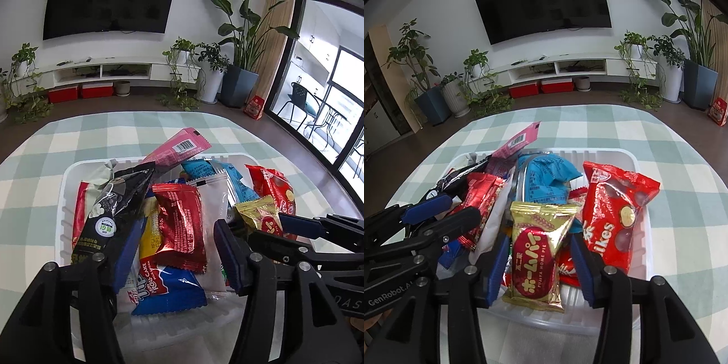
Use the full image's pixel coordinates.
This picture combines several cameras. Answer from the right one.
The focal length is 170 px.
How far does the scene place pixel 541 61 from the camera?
140.9 centimetres

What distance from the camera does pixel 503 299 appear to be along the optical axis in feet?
0.348

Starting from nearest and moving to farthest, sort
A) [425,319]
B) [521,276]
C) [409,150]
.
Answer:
[425,319] < [521,276] < [409,150]

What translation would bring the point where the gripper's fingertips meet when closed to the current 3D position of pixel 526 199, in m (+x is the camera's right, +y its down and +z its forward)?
(-0.012, -0.032, 0.006)

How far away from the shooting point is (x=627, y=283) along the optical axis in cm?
6.1

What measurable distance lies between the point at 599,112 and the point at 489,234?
0.966 feet

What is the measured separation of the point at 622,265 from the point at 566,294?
0.193 feet

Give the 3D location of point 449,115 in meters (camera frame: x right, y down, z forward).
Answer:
(-1.273, -0.918, 1.921)

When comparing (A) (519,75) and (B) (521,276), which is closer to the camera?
(B) (521,276)

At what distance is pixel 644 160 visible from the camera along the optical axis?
212 millimetres

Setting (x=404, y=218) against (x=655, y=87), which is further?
(x=655, y=87)

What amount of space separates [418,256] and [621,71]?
1773 millimetres

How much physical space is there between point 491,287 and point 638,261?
0.110 meters

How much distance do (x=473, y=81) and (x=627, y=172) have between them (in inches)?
77.89

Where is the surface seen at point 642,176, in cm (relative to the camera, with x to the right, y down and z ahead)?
(8.4, -0.6, 13.4)

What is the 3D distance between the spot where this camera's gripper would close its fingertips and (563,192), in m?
0.043

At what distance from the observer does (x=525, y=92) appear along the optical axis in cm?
172.8

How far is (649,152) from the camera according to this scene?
8.66 inches

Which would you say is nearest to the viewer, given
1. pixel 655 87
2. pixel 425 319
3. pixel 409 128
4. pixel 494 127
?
pixel 425 319

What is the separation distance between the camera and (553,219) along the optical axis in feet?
0.382

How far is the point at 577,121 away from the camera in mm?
302

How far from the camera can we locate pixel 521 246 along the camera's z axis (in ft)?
0.357

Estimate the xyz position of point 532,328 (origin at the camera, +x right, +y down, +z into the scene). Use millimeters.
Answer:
(-11, 125, 107)

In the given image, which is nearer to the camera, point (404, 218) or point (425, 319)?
point (425, 319)

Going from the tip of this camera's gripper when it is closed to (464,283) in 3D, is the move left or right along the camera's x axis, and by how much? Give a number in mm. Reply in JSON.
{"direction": "left", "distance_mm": 32}

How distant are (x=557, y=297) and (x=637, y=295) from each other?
6.2cm

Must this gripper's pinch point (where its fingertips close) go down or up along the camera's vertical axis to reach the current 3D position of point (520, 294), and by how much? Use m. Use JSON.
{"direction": "down", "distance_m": 0.032}
